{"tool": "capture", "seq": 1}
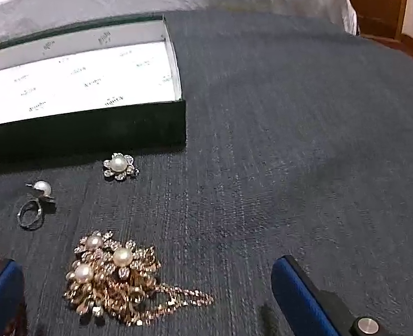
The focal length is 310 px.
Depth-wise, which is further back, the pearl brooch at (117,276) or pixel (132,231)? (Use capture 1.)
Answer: pixel (132,231)
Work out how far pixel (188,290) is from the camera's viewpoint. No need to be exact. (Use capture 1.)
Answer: 13 cm
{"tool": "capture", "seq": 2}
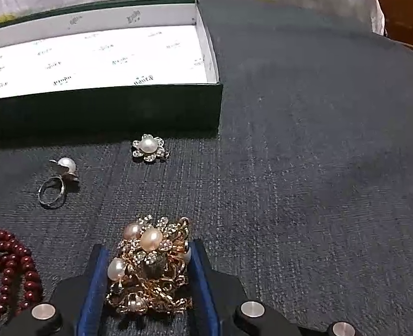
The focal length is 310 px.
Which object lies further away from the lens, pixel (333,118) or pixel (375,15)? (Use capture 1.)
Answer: pixel (375,15)
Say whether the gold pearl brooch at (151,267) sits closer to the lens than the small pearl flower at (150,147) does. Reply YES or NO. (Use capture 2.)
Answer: YES
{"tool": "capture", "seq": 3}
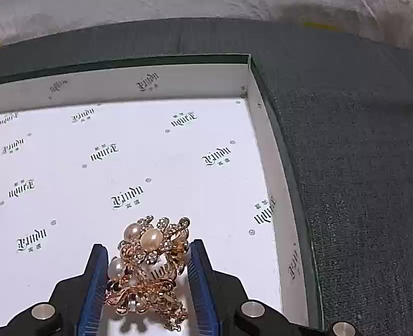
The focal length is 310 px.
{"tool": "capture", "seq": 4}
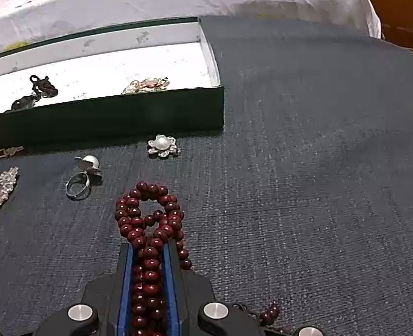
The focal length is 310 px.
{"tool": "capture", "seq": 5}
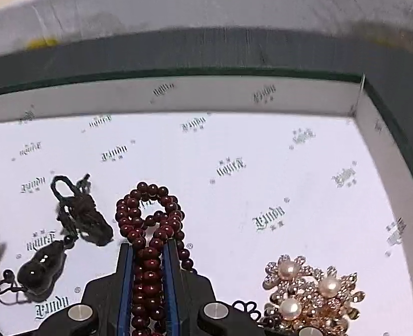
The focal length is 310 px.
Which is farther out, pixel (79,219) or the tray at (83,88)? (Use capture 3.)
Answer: the tray at (83,88)
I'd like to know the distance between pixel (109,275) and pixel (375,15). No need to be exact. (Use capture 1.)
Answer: 266 cm
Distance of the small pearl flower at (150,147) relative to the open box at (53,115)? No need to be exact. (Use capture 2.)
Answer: 7 cm
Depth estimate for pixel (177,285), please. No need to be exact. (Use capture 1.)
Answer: 14 cm
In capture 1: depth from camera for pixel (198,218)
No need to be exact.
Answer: 17 cm
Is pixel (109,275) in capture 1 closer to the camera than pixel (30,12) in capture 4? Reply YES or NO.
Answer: YES
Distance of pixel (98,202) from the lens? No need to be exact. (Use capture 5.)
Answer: 17 cm
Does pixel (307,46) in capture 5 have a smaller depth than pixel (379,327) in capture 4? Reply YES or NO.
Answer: NO
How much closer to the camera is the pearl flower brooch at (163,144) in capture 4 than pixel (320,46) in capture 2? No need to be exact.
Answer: 12 cm
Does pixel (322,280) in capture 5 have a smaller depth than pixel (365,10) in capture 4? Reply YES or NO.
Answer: YES
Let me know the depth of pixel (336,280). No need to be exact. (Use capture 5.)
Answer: 12 cm
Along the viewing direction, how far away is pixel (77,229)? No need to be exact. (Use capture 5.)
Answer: 15 cm
